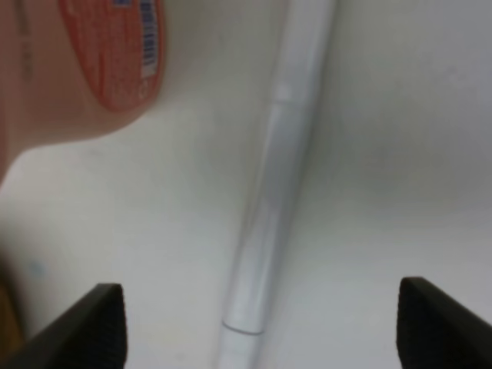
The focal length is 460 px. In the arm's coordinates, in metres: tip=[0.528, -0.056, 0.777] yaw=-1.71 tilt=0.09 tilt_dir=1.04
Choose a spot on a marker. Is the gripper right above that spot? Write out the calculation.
Marker: at (280, 177)
Where the gripper would land: (270, 220)
Error right in the image: about 0.003 m
Error up in the image: about 0.017 m
Image right, in the arm's axes = (cos(yaw), sin(yaw)) = (cos(-1.71), sin(-1.71)) = (-0.139, -0.990)
Image up, in the arm's axes = (-sin(yaw), cos(yaw)) = (0.990, -0.139)
Move = error right * image right + error up * image up = 0.003 * (-0.139, -0.990) + 0.017 * (0.990, -0.139) = (0.016, -0.005) m
Goal = tip + move = (0.528, -0.056) + (0.016, -0.005) = (0.544, -0.061) m
Length of the move = sqrt(0.016^2 + (-0.005)^2) = 0.017 m
Lined up (within 0.02 m)? 0.017 < 0.02, so yes
